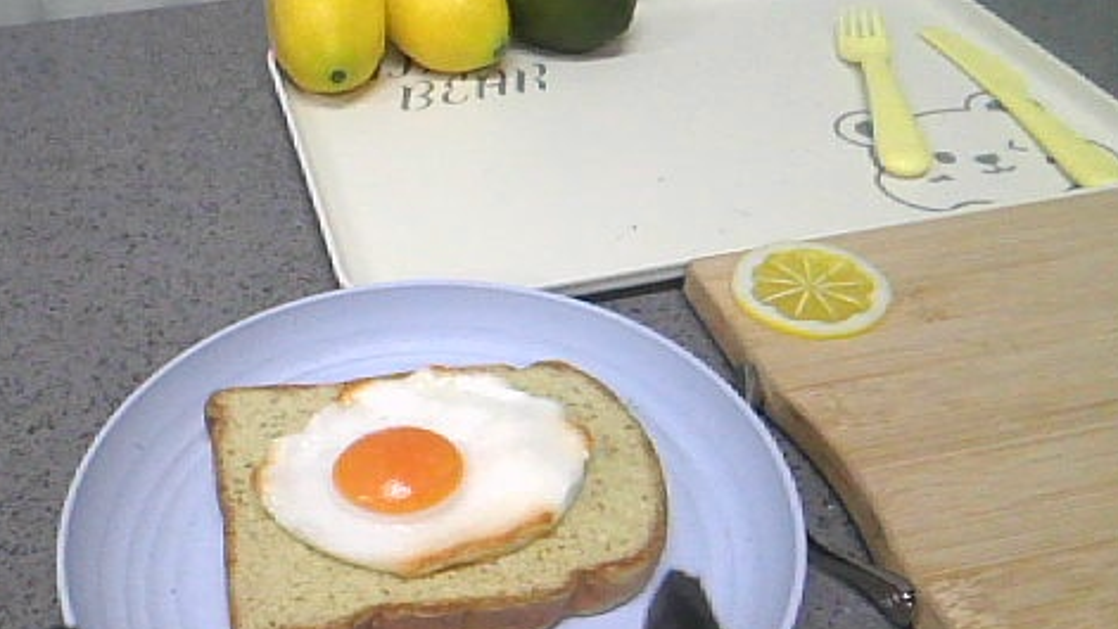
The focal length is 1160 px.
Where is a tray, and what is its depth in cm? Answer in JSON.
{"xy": [710, 136], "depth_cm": 56.7}
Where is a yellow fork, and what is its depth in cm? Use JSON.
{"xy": [862, 46], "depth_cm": 61.3}
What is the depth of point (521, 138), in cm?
57.6
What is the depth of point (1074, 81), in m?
0.57
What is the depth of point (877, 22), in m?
0.63
